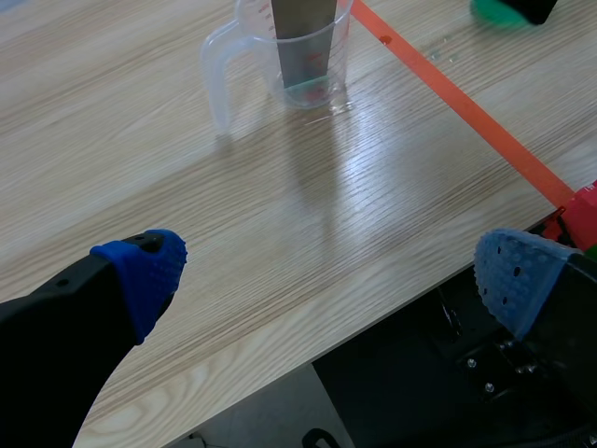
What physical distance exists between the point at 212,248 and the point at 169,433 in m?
0.131

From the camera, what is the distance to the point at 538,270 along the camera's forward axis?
0.274ft

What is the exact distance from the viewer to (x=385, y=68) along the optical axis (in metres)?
0.343

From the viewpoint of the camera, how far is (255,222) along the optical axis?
294mm

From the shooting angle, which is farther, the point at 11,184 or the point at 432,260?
the point at 11,184

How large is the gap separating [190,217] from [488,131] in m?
0.255

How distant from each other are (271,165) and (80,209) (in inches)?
6.95

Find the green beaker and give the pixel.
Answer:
[494, 10]

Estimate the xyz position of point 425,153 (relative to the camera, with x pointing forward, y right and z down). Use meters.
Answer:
(0.298, 0.101, -0.063)

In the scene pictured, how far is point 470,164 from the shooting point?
0.288 metres

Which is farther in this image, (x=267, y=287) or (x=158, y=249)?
(x=267, y=287)

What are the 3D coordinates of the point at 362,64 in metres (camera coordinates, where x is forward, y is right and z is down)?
(0.349, 0.058, -0.159)

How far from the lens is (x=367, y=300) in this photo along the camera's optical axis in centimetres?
25.6

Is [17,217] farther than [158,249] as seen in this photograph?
Yes

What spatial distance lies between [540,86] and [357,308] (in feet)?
0.816

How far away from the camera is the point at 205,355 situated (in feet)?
0.841

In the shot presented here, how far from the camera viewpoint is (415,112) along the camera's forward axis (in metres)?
0.317

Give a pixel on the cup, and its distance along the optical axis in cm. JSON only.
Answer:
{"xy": [294, 56], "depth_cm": 27.1}

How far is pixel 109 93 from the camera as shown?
384 millimetres
